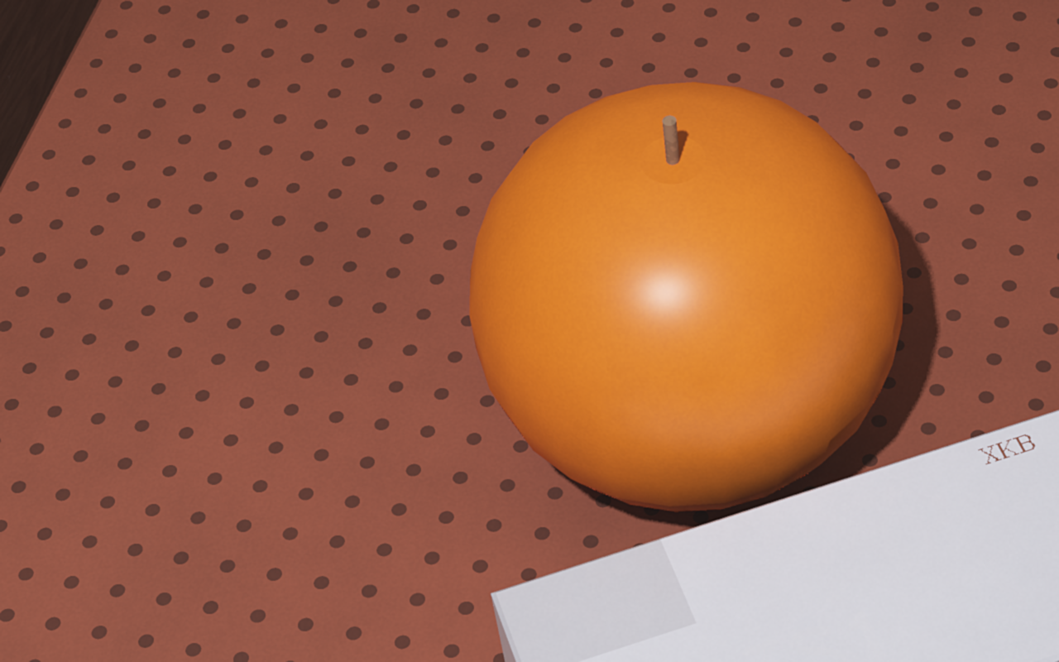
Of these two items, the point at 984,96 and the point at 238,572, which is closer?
the point at 238,572

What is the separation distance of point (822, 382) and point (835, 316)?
0.01m

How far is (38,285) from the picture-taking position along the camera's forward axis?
56.8 centimetres

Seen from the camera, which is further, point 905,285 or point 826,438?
point 905,285

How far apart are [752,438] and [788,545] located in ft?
0.07

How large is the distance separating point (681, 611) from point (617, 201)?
0.243 feet

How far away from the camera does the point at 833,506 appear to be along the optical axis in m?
0.46

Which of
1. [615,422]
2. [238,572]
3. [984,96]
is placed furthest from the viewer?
[984,96]

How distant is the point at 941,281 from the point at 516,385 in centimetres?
11.1

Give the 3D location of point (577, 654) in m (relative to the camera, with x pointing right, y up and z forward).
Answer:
(0.008, -0.056, 0.449)

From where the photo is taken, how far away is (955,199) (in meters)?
0.56

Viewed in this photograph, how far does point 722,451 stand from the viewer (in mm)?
467

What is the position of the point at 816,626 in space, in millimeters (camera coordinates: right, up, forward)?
(49, -51, 448)

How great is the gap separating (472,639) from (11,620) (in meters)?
0.09

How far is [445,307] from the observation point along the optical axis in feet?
1.81

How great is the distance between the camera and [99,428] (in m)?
0.54

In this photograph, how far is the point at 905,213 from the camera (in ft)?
1.82

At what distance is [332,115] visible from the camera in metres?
0.59

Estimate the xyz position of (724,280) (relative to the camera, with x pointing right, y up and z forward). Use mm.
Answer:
(34, 9, 457)

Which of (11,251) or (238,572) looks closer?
(238,572)

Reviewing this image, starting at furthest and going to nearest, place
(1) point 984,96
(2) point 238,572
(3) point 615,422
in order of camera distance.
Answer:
(1) point 984,96 → (2) point 238,572 → (3) point 615,422

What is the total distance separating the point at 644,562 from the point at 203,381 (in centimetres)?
12.8

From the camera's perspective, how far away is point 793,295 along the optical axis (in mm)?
460
